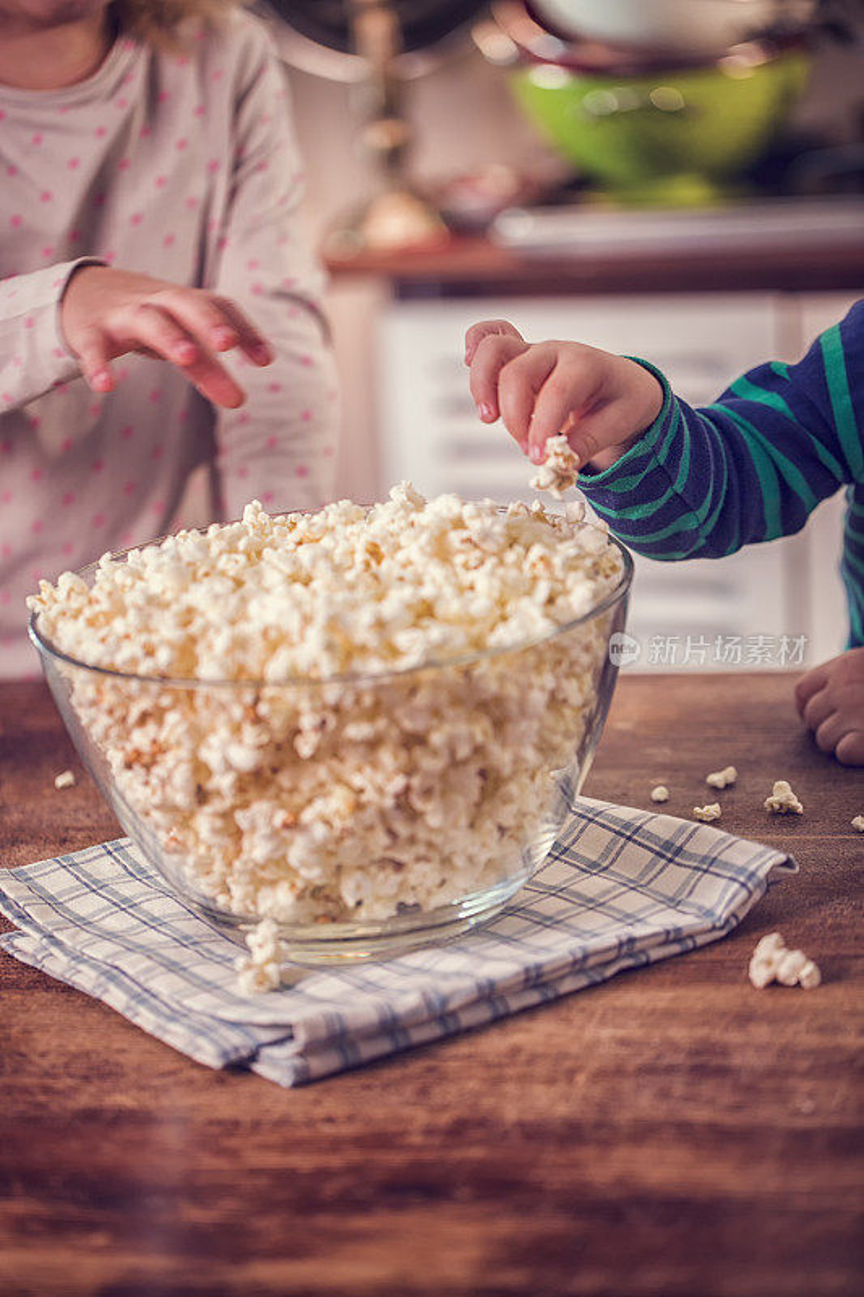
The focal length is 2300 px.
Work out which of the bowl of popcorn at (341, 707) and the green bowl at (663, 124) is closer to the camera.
bowl of popcorn
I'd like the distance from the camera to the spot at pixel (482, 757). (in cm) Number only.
100.9
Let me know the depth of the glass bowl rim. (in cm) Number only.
98.6
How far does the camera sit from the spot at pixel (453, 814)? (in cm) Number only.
100.8
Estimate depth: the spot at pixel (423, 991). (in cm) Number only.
100.0
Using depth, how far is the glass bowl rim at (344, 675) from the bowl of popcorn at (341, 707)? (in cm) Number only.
1.4
